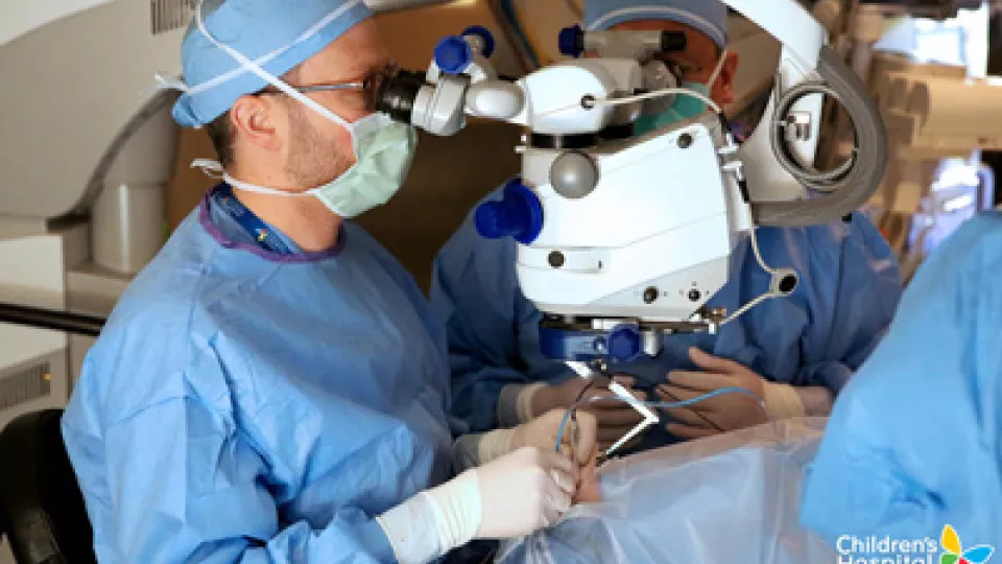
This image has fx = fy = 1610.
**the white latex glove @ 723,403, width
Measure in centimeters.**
about 10.0 centimeters

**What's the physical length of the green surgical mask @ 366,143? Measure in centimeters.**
about 33.2 centimeters

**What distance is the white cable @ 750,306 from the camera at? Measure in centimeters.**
about 198.9 centimeters

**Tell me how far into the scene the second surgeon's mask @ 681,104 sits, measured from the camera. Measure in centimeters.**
about 191.2 centimeters

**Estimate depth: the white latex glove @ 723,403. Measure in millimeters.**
about 2210 millimeters

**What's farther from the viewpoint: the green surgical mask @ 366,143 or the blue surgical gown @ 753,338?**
the blue surgical gown

